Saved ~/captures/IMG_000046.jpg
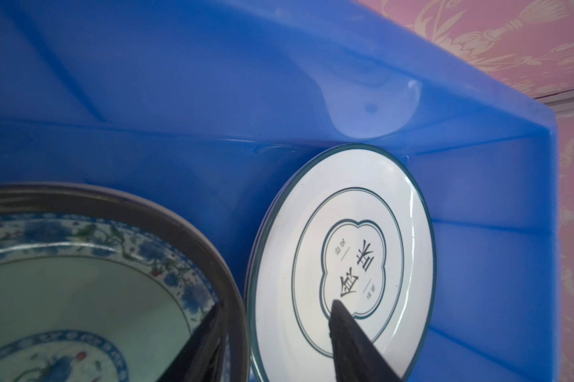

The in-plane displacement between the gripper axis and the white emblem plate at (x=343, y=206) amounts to 0.048 m right and 0.008 m up.
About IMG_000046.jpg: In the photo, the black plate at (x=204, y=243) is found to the left of the gripper.
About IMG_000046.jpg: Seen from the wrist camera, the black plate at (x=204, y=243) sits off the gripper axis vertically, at 0.023 m up.
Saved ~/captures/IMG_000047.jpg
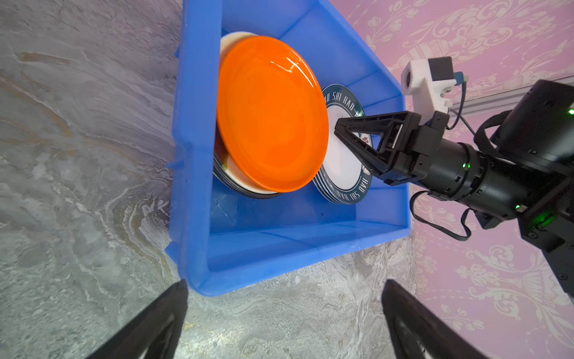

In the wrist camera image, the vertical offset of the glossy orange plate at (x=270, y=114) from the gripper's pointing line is 0.046 m up.
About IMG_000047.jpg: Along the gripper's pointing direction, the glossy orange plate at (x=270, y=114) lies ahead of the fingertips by 0.160 m.
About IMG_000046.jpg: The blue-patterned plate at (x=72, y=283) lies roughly 0.081 m from the fingertips.
